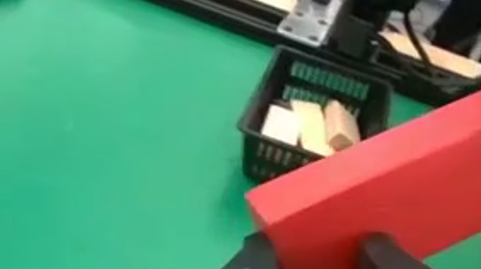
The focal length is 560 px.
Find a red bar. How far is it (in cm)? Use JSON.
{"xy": [456, 171], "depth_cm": 10.4}
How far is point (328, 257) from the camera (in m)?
0.104
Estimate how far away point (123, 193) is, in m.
0.394
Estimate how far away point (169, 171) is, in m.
0.423
